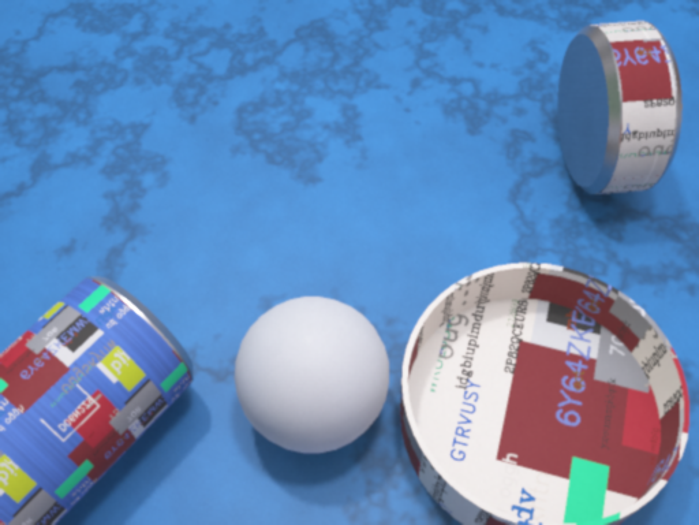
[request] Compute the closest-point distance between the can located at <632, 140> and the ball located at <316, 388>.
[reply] 14 cm
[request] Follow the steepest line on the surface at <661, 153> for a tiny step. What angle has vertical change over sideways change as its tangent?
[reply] 73°
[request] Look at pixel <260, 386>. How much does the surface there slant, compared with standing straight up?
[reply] 41°
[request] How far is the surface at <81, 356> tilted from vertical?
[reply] 77°
